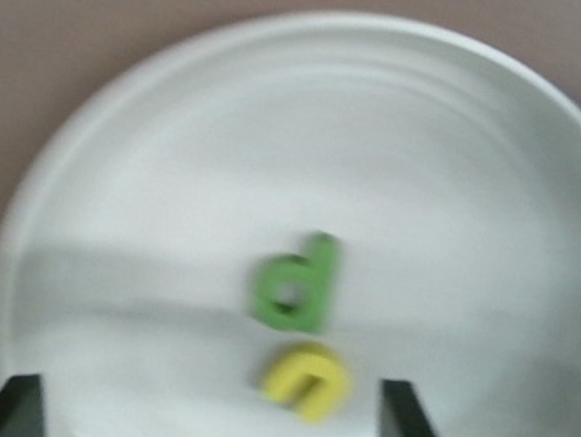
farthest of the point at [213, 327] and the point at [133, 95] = the point at [213, 327]
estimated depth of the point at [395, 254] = 22 cm
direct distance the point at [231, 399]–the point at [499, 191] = 11 cm
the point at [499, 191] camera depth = 21 cm
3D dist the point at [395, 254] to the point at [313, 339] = 4 cm
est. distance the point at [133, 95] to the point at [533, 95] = 11 cm
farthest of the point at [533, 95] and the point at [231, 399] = the point at [231, 399]
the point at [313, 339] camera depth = 23 cm
